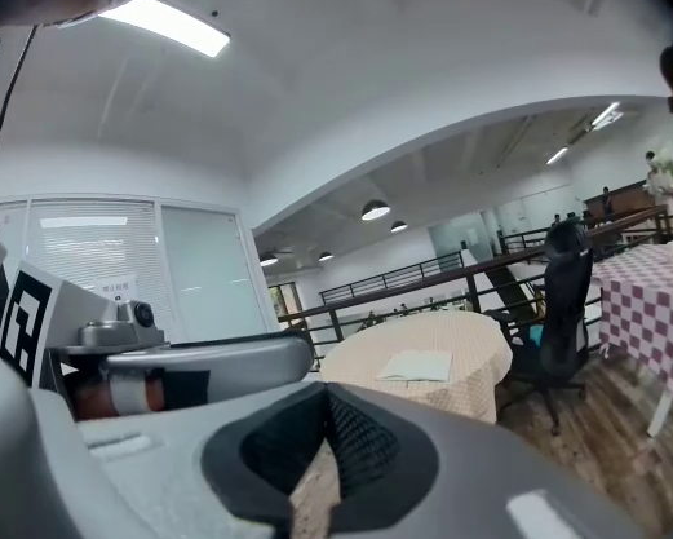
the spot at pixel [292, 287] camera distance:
8.74 m
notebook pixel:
[416, 367]
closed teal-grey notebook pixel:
not in frame
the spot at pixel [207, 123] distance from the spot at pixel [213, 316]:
2.61 m
